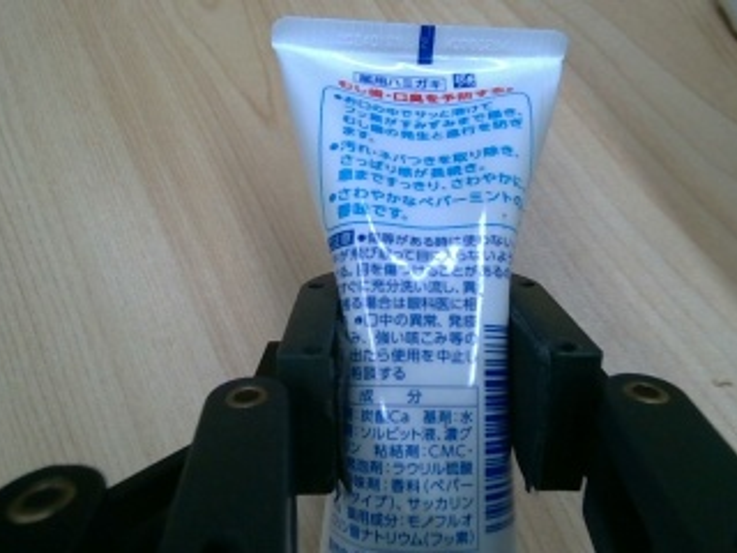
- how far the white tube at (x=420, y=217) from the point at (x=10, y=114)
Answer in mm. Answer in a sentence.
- The distance from the white tube at (x=420, y=217) to the point at (x=10, y=114) is 150 millimetres.
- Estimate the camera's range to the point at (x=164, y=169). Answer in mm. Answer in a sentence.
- Relative to the camera, the point at (x=164, y=169) sits at a depth of 150 millimetres.
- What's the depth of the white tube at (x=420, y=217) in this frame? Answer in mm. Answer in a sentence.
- Looking through the camera, the white tube at (x=420, y=217) is about 78 millimetres away.
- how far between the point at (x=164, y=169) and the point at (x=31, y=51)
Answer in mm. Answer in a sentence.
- The actual distance between the point at (x=164, y=169) and the point at (x=31, y=51) is close to 66 millimetres.
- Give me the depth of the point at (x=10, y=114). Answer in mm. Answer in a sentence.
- The image puts the point at (x=10, y=114) at a depth of 157 millimetres.
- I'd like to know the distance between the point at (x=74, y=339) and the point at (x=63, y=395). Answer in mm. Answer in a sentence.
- The point at (x=74, y=339) and the point at (x=63, y=395) sit about 15 millimetres from each other.
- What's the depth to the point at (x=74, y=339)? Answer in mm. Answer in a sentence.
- From where the picture was taken, the point at (x=74, y=339) is about 136 millimetres away.
